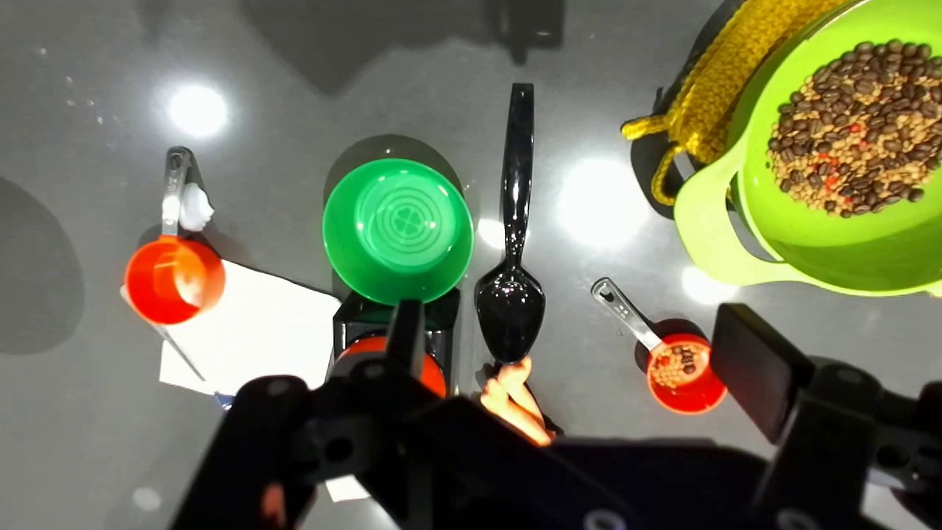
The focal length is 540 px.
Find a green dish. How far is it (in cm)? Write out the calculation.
Pixel: (397, 232)
Edge pixels: (323, 239), (472, 223)
Size in pixels = √((472 − 323)² + (239 − 223)²) = 150 px
Real size ≈ 11.9 cm
Depth = focal length × real size ÷ size in pixels = 540 × 11.9 ÷ 150 = 42.8 cm
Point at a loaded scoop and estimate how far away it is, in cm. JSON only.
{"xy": [692, 399], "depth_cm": 47.1}
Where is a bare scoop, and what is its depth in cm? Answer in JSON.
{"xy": [174, 280], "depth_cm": 49.4}
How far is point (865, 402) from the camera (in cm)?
10.6
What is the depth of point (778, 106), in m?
0.388
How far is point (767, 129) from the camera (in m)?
0.393
